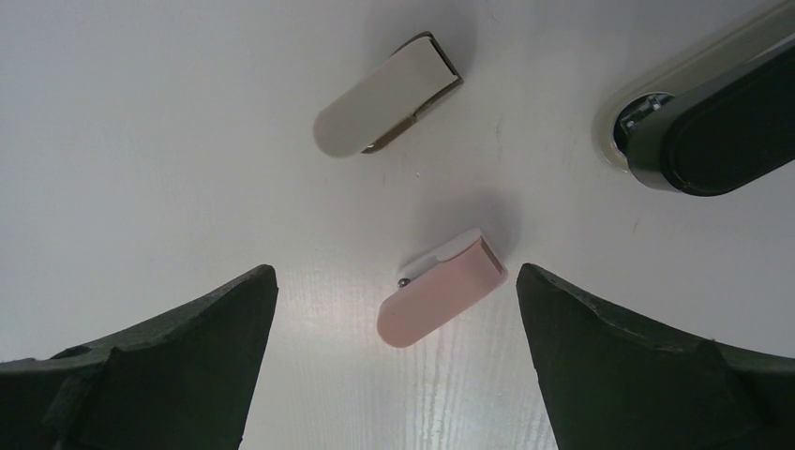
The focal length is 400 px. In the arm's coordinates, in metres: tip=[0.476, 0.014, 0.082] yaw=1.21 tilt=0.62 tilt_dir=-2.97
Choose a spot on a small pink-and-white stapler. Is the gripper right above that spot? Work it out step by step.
Small pink-and-white stapler: pixel (454, 276)
Where the gripper would land: (441, 212)
Error right in the image ≈ 0.014 m
Error up in the image ≈ -0.020 m
Image right, in the arm's axes = (cos(yaw), sin(yaw)) = (cos(1.21), sin(1.21)) = (0.353, 0.936)
Image up, in the arm's axes = (-sin(yaw), cos(yaw)) = (-0.936, 0.353)
Move = error right × image right + error up × image up = 0.014 × (0.353, 0.936) + (-0.020) × (-0.936, 0.353) = (0.024, 0.006) m
Target = tip + move = (0.476, 0.014) + (0.024, 0.006) = (0.500, 0.020) m
Distance to move = √(0.024² + 0.006²) = 0.025 m
Lined up (within 0.02 m)? 0.025 ≥ 0.02, so no
